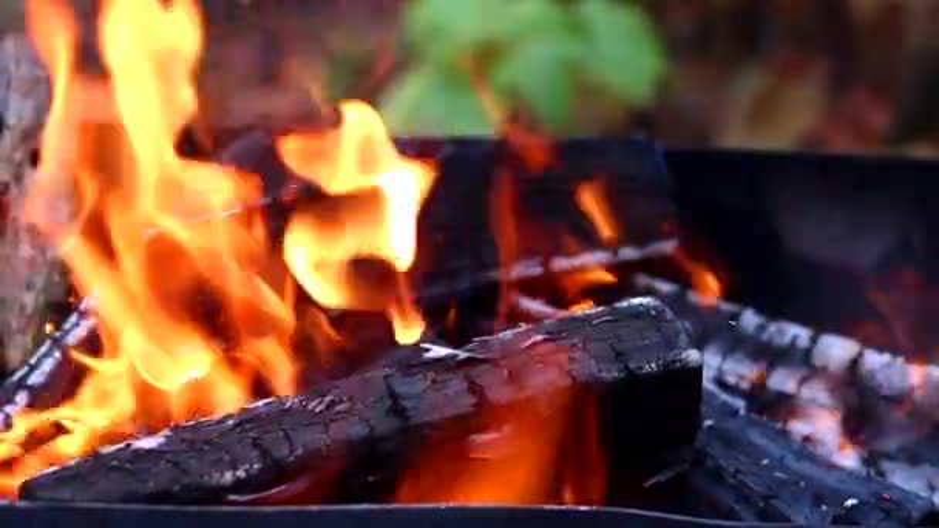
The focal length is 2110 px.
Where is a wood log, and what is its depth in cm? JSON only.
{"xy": [414, 409], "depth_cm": 88.1}
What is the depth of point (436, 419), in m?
0.88
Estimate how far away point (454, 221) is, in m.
1.14
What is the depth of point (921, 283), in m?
1.22
